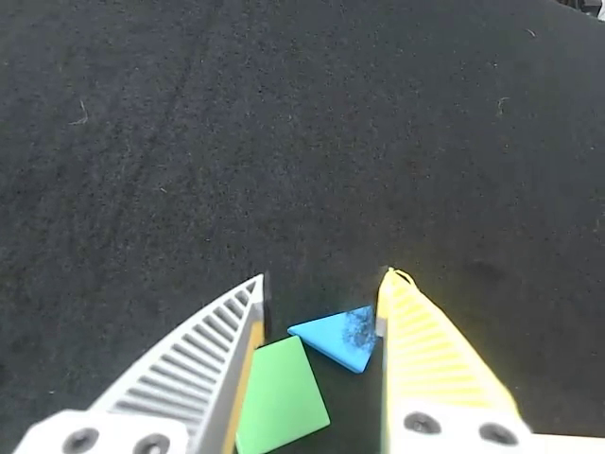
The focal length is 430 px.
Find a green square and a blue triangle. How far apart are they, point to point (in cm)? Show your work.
Green square: at (285, 409), depth ~ 15.9 cm
Blue triangle: at (343, 336), depth ~ 17.7 cm
Gap across the image ~ 3.2 cm
Depth gap = 17.7 - 15.9 = 1.8 cm
Total distance = sqrt(gap across the image**2 + depth gap**2) = sqrt(3.2**2 + 1.8**2) = 3.7 cm
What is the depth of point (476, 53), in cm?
26.4
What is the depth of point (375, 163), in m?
0.220
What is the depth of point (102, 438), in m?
0.068
